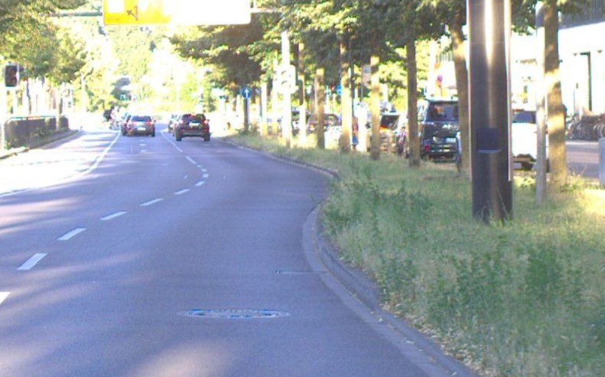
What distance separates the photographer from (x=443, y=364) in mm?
16471

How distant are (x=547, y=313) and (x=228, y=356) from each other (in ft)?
6.87

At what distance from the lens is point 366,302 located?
2236 cm

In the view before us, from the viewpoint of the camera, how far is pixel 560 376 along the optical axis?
1429cm

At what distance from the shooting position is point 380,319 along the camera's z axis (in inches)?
800

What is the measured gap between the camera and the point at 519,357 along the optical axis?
15.0 metres

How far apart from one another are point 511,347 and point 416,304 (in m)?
3.35

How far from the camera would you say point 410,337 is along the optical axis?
18656 mm

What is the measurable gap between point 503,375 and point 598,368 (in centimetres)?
76

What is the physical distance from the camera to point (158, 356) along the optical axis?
16982 mm

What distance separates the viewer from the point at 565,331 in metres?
16.9

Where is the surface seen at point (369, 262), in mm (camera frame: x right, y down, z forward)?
(646, 710, 25129)

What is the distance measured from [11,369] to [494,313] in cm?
323

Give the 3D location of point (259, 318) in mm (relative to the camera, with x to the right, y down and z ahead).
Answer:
(-337, 1018, 20493)

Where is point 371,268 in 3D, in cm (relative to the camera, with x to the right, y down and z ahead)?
(64, 75, 2449)

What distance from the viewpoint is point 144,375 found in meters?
15.8
